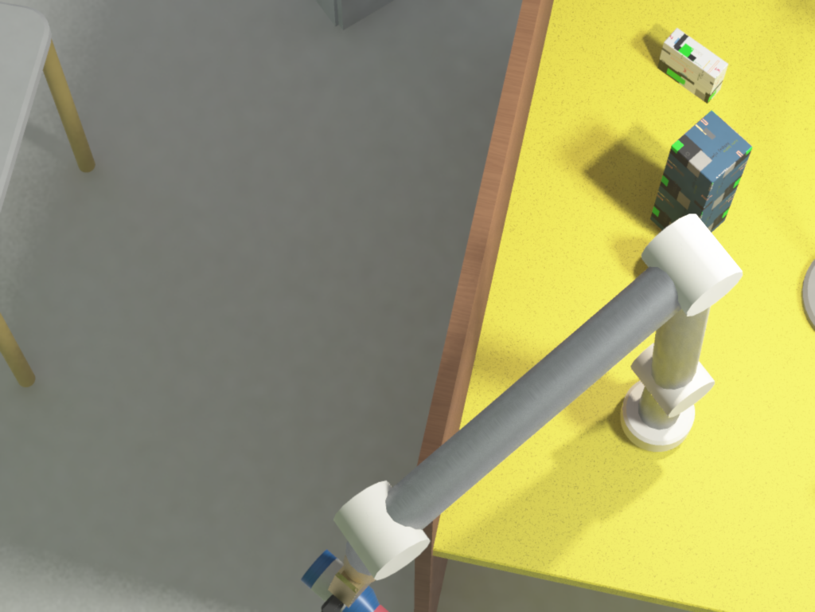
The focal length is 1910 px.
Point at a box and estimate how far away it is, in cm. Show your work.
Pixel: (692, 65)
Edge pixels: (663, 45), (721, 86)
Span in pixels = √((721 - 663)² + (86 - 45)²) = 71 px
Real span ≈ 9.1 cm
Distance from the camera = focal length · real span / span in pixels = 1910 · 9.1 / 71 = 244.8 cm
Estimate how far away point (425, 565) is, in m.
2.325
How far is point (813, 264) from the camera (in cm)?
240.5
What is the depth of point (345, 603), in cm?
203.7
